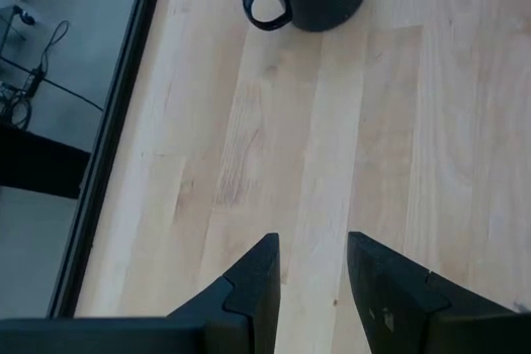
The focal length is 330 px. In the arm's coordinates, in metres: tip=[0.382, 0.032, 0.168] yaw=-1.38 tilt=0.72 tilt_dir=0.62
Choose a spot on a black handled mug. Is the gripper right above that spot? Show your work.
Black handled mug: pixel (315, 15)
Spot straight below the gripper: (368, 267)
Error right in the picture ≈ -0.028 m
Error up in the picture ≈ 0.240 m
Picture right, in the arm's axes = (cos(yaw), sin(yaw)) = (cos(-1.38), sin(-1.38)) = (0.190, -0.982)
Picture up, in the arm's axes = (-sin(yaw), cos(yaw)) = (0.982, 0.190)
Move = error right × picture right + error up × picture up = -0.028 × (0.190, -0.982) + 0.240 × (0.982, 0.190) = (0.230, 0.073) m
New position = tip + move = (0.382, 0.032) + (0.230, 0.073) = (0.612, 0.105) m
Distance to move = √(0.230² + 0.073²) = 0.241 m
Lined up (within 0.02 m)? 0.241 ≥ 0.02, so no
